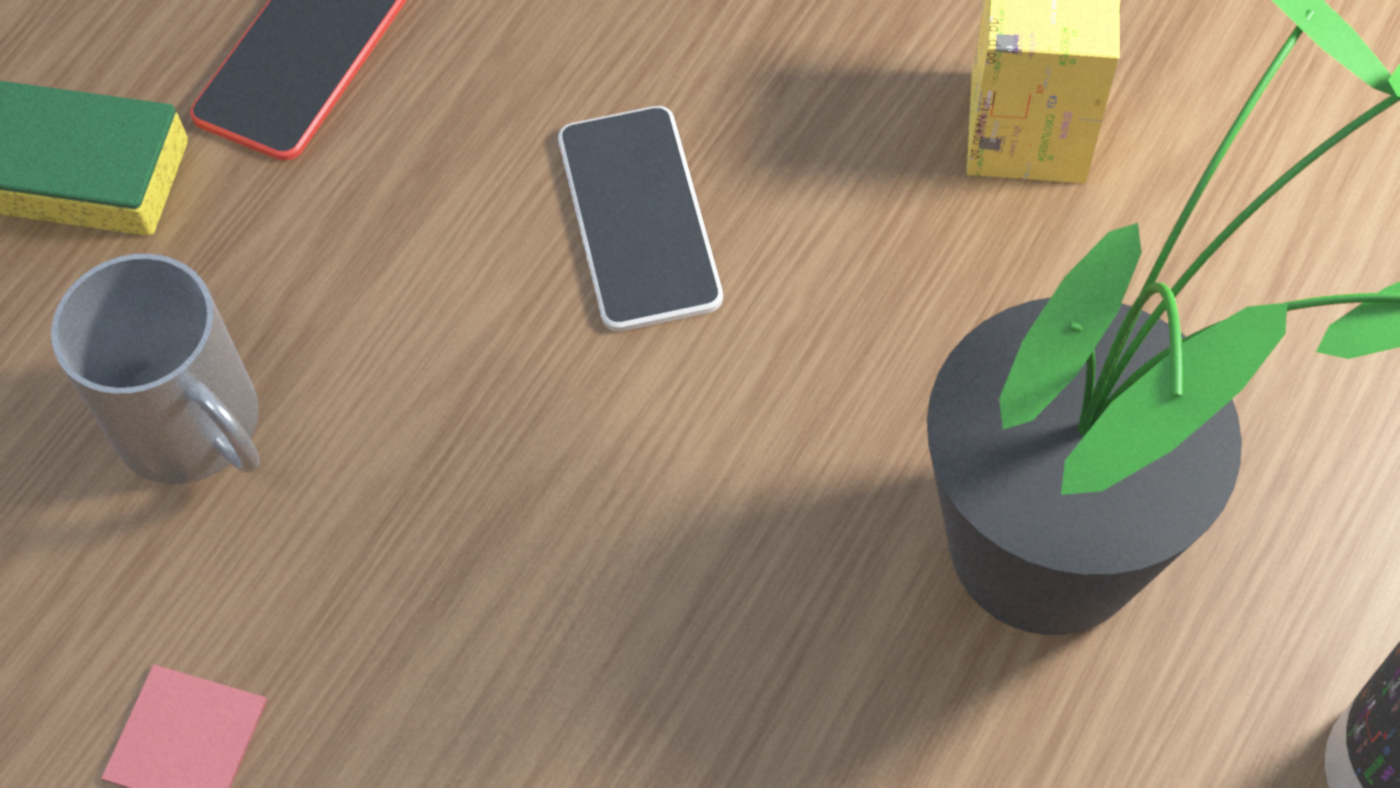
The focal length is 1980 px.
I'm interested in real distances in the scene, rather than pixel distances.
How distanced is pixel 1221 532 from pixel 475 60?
0.523 meters

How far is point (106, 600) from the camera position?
1.050m

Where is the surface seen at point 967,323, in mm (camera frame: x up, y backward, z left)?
(40, -1117, -151)

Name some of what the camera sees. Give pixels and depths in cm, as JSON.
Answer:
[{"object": "tile", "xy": [184, 733], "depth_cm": 101.0}, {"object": "mug", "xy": [143, 344], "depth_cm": 109.3}]

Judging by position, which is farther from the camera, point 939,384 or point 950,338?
point 950,338

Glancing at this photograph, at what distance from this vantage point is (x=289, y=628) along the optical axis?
104.0 centimetres

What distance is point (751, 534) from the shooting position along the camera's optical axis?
1059 millimetres

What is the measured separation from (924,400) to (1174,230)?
0.873 feet

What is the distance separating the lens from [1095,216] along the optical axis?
1148mm

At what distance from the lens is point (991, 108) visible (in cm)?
110.5

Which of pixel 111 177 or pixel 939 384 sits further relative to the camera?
pixel 111 177

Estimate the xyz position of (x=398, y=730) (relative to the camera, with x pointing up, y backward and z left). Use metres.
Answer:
(-0.172, -1.012, 0.154)

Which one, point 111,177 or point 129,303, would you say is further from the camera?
point 111,177

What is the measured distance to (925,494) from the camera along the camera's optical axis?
106.7cm

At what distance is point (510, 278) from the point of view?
3.734 feet

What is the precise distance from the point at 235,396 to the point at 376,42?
27.5 centimetres

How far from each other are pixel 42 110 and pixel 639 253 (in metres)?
0.361

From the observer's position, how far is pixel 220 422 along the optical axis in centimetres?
100.2
